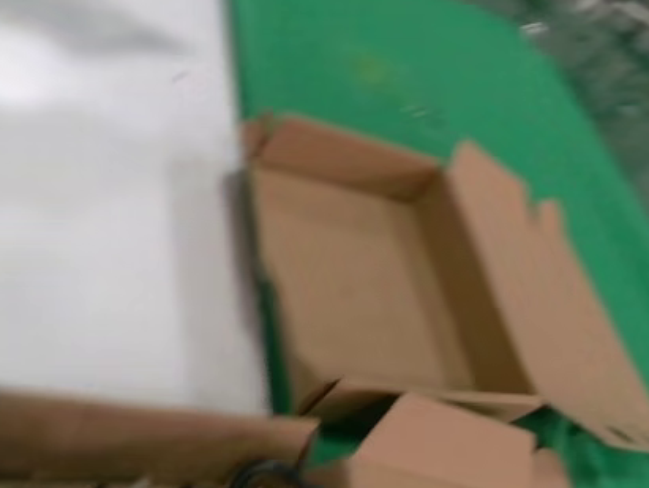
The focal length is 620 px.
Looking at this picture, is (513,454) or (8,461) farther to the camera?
(513,454)

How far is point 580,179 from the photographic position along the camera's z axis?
851 mm

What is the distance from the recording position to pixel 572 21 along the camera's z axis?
439.0 centimetres

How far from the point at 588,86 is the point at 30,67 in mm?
3847

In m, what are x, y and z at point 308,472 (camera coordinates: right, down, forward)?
(-0.010, 0.136, 0.360)

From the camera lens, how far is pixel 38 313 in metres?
0.37

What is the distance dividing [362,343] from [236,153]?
7.98 inches

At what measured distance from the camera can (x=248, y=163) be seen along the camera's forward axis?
0.48 m

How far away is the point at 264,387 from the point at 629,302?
48.6 centimetres

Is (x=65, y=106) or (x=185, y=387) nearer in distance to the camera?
(x=185, y=387)

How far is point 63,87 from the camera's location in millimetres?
499

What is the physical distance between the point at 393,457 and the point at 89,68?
0.40m

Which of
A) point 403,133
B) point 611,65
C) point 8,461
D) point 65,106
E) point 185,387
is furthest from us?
point 611,65

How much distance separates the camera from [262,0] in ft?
2.42

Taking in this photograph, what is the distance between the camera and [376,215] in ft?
1.91

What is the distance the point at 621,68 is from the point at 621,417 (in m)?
4.25

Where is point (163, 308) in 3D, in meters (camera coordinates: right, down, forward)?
(-0.110, 0.044, 0.412)

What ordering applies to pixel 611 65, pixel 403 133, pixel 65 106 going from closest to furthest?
pixel 65 106 < pixel 403 133 < pixel 611 65

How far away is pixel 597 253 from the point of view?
749 mm

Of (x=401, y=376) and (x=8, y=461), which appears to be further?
(x=401, y=376)

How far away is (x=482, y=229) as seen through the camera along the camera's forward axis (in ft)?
1.87

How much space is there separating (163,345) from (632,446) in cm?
37.0

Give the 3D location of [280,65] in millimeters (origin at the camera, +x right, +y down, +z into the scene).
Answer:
(-48, -188, 666)
